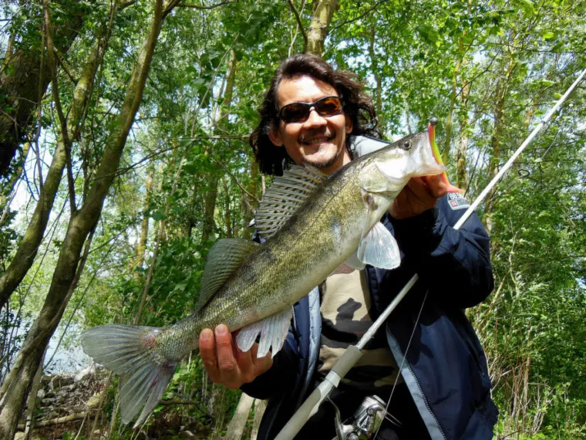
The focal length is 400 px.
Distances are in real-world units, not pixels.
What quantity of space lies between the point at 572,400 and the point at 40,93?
41.7 feet

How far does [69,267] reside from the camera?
4.60 m

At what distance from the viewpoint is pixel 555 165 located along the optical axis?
13.4 m

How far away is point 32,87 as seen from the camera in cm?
639

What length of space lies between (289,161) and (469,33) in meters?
5.05

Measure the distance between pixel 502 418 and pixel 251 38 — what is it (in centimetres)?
781

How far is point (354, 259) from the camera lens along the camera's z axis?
1.53 metres

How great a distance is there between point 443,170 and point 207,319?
1066 mm

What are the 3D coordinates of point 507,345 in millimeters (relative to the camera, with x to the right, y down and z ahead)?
(3844, 2247, 7242)

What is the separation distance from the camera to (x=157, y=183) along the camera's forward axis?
13.2 meters

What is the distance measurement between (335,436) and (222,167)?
5007mm

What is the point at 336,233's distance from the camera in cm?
148

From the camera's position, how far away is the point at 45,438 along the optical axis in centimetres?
713

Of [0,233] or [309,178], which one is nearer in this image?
[309,178]

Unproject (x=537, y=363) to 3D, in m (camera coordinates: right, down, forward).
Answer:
(5.84, 3.42, 9.64)

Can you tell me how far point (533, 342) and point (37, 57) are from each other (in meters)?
9.31

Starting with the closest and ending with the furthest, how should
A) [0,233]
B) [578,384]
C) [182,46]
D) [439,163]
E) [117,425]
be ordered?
1. [439,163]
2. [117,425]
3. [0,233]
4. [182,46]
5. [578,384]

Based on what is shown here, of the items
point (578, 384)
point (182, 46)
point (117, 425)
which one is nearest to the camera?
point (117, 425)

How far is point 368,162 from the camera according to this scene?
1.52m

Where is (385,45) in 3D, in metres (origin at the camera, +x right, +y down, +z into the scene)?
(2.26, -4.28, 9.88)

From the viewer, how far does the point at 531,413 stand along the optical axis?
7859 millimetres

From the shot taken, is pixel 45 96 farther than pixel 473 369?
Yes

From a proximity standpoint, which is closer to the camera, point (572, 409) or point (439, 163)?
point (439, 163)
